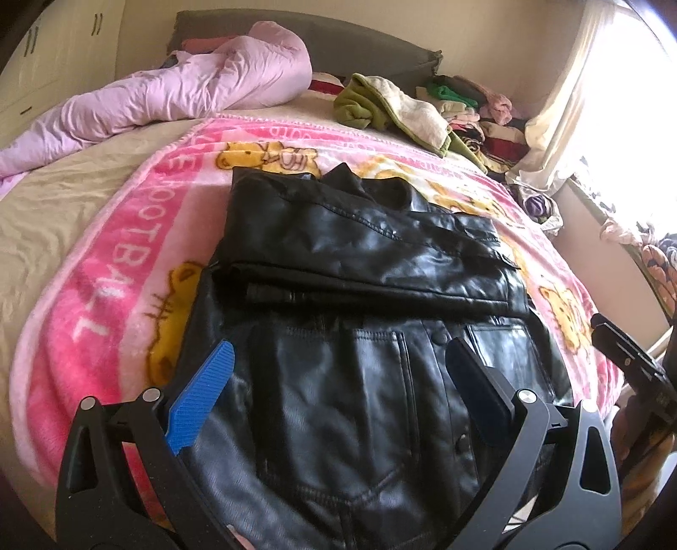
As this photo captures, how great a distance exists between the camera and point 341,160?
53.7cm

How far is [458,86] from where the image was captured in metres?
1.364

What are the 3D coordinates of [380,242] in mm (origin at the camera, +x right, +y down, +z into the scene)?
(50, -32, 301)

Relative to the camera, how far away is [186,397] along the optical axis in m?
0.066

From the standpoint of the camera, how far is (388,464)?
0.154 m

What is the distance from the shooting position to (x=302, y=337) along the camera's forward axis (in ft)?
0.676

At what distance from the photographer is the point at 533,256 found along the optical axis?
49.8cm

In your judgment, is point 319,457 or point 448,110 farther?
point 448,110

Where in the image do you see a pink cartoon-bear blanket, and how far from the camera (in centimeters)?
[126,270], 21.3 centimeters

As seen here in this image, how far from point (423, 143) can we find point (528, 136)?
1.381 m

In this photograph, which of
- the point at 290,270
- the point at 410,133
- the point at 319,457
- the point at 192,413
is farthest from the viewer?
the point at 410,133

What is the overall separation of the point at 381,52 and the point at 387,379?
2184mm

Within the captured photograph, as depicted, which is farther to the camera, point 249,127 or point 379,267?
point 249,127

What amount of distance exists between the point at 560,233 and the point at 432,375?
1954 millimetres

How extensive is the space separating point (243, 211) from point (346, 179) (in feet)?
0.659

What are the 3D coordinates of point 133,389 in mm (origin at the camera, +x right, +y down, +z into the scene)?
(-158, 93, 139)

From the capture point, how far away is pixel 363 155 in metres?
0.581

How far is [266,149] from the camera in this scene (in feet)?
1.623
